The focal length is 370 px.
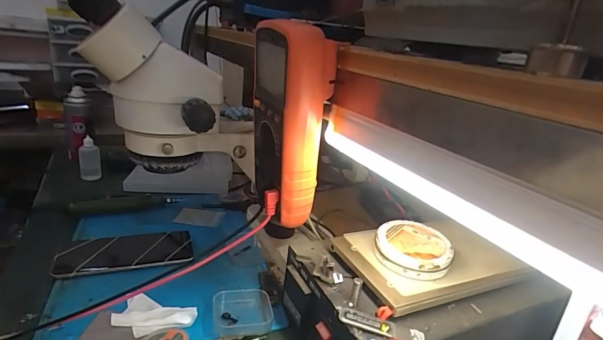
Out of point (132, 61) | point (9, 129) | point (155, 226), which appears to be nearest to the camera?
point (132, 61)

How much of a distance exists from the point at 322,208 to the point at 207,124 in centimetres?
31.0

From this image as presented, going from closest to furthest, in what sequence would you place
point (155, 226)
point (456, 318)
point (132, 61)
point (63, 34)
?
1. point (456, 318)
2. point (132, 61)
3. point (155, 226)
4. point (63, 34)

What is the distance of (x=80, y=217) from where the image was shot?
0.563 metres

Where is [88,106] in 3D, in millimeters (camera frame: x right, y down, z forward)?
(-446, -133, 765)

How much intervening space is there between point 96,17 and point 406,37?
288 millimetres

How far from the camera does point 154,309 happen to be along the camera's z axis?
40.3cm

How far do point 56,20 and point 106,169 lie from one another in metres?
0.583

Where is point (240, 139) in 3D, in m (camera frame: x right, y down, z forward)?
(-0.077, -0.038, 0.456)

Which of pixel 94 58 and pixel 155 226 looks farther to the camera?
pixel 155 226

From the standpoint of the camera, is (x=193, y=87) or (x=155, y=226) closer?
(x=193, y=87)

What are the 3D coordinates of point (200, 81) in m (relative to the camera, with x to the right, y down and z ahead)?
(-0.110, -0.096, 0.395)

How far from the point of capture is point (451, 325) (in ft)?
1.035

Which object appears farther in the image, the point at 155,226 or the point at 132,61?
the point at 155,226

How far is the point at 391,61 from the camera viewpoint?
0.805ft

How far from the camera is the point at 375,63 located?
26.4 centimetres

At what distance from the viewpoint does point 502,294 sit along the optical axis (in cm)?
36.0

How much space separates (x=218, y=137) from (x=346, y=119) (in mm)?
193

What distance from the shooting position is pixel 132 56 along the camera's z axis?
0.358 meters

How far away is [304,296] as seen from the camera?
1.204ft

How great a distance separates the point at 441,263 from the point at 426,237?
3.8 centimetres

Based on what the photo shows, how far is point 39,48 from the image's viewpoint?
3.502 ft

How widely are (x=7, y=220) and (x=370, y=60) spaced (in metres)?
1.031
